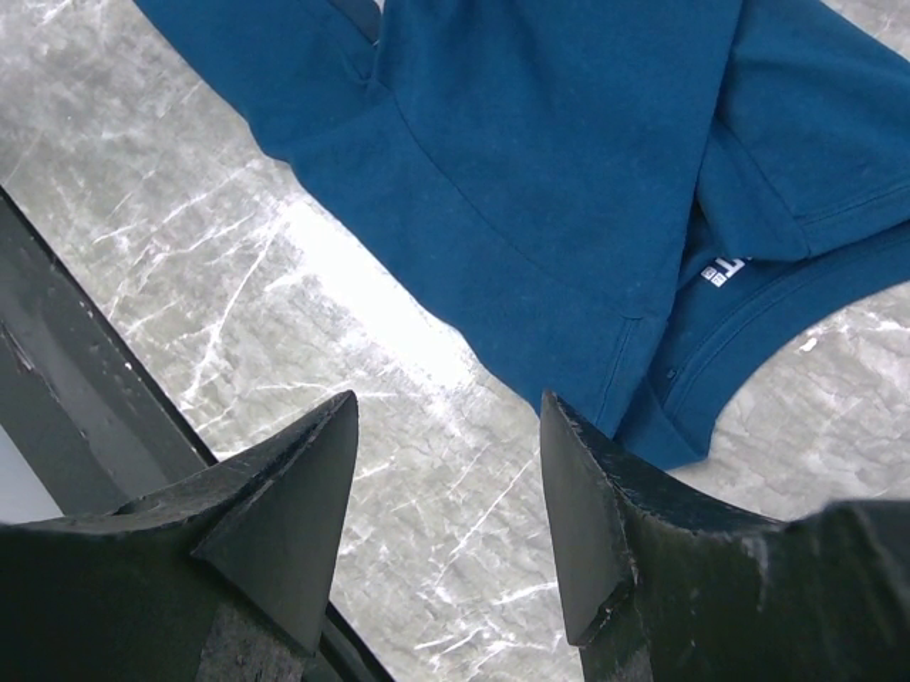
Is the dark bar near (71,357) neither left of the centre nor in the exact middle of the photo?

no

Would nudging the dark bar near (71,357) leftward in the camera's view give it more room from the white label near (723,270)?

yes

